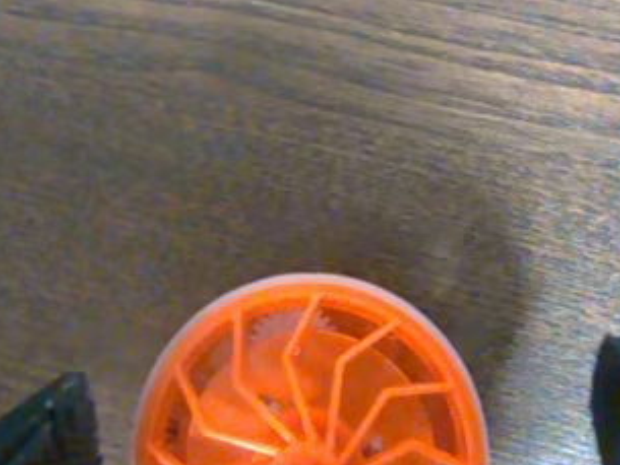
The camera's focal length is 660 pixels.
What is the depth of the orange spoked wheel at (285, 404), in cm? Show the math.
True size ≈ 4.9 cm
Opposite edges: (141, 404), (478, 404)
Size in the image = 478 - 141 = 337 px
Depth = focal length · true size / size in the image = 660 · 4.9 / 337 = 9.6 cm
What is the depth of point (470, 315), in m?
0.12
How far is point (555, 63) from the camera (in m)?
0.12
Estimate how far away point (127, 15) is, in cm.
12.9
